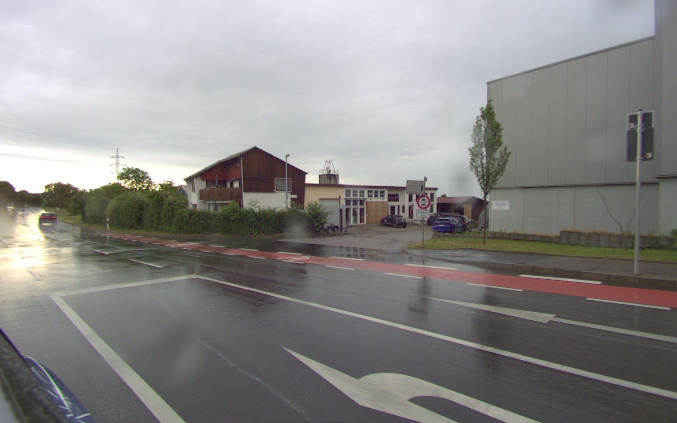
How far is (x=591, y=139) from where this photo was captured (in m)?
20.2

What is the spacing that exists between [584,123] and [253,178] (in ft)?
92.8

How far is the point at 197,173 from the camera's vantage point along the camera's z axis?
4539 cm

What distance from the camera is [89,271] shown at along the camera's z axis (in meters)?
9.47

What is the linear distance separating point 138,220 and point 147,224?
2.75 m

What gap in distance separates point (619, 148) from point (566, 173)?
110 inches

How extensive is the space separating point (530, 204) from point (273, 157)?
2495 cm

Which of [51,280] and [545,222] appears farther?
[545,222]

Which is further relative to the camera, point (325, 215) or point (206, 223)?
point (325, 215)

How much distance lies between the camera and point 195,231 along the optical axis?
87.9ft

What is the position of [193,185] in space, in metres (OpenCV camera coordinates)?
(-17.87, -3.00, 44.84)

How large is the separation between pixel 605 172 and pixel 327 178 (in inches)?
2096

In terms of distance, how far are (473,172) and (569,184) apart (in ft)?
27.6

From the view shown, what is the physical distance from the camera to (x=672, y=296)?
5817 mm

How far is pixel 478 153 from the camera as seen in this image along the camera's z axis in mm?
17063

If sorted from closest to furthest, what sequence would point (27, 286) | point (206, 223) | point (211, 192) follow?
point (27, 286), point (206, 223), point (211, 192)

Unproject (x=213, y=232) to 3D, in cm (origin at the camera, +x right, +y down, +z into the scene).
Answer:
(-901, 162, 2654)

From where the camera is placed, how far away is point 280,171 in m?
38.4

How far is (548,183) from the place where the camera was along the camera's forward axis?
2210cm

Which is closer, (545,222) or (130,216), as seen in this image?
(545,222)

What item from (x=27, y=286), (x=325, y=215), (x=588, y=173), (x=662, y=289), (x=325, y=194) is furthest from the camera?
(x=325, y=194)

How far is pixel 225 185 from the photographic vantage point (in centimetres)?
4367

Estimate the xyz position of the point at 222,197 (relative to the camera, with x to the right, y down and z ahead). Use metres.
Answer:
(-11.95, -1.34, 37.86)
